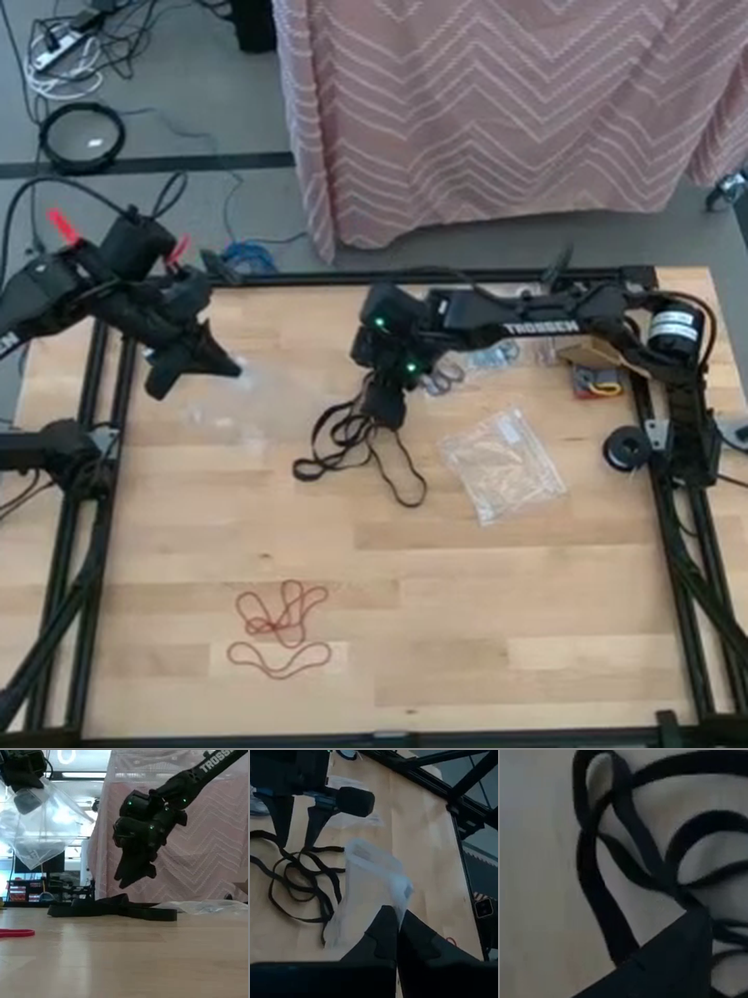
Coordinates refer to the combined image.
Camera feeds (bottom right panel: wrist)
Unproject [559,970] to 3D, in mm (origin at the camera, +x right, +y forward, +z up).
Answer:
(-32, 235, -50)

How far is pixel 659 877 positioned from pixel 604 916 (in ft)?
0.125

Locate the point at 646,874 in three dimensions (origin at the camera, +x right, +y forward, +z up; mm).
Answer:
(12, 207, 0)

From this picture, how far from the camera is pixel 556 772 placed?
25.4 cm

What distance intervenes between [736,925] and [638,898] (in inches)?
2.12

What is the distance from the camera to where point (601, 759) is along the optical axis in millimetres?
234

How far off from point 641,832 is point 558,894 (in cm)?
6.2

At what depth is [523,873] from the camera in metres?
0.260

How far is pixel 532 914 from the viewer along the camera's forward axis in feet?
0.825

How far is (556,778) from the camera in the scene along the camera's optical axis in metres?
0.253

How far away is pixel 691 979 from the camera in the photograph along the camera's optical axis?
8.0 centimetres

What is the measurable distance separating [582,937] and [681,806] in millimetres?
85

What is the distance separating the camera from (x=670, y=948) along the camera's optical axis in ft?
0.263

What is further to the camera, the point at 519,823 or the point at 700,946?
the point at 519,823

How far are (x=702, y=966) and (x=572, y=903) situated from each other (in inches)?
5.94

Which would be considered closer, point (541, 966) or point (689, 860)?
point (689, 860)

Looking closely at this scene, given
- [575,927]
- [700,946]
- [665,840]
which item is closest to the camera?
[700,946]

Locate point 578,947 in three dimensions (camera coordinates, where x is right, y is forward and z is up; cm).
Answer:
(-2.2, 22.9, -3.8)

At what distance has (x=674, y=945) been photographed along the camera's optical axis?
0.269ft

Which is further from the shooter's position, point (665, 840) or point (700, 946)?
point (665, 840)

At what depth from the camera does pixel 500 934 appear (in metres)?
0.265

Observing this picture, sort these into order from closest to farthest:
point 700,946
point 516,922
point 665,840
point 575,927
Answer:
point 700,946 < point 665,840 < point 575,927 < point 516,922

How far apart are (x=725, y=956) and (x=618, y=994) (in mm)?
122
